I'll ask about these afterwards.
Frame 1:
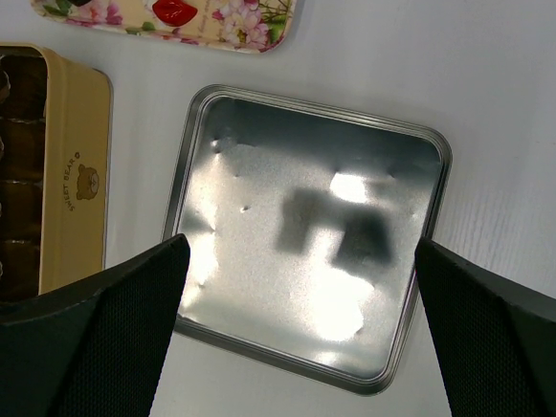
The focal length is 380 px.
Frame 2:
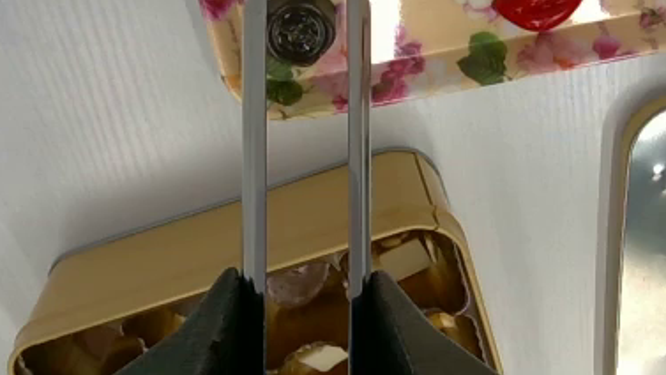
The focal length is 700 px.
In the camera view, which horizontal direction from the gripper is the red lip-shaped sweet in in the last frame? right
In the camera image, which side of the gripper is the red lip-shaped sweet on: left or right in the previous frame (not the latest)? left
